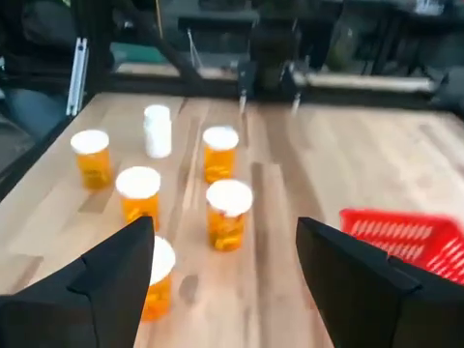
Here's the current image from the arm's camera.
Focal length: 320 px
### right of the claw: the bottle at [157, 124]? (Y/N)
N

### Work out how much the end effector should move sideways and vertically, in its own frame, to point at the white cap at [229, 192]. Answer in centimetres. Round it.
right 2 centimetres, down 7 centimetres

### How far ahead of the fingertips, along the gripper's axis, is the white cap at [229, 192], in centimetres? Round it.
19 centimetres

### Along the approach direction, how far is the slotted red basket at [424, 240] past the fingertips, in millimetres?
177 millimetres

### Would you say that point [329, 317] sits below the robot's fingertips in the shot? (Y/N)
Y

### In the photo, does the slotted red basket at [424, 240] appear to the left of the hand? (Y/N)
N

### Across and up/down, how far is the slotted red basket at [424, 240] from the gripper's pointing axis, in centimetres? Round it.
right 22 centimetres, down 12 centimetres

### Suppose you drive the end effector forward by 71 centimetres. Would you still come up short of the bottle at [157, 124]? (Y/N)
N

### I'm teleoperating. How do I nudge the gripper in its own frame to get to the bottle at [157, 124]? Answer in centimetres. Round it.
left 7 centimetres, down 3 centimetres, forward 35 centimetres

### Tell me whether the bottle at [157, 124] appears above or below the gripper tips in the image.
above

